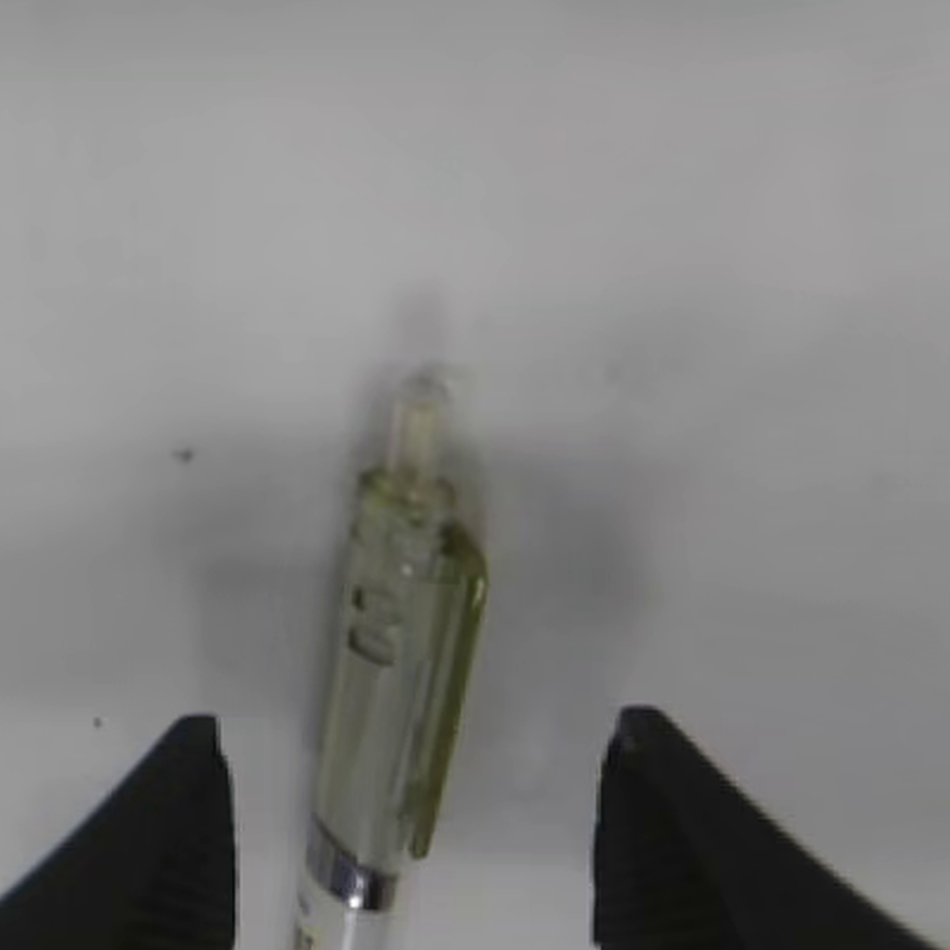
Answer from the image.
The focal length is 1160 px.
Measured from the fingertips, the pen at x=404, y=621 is 1.3cm away.
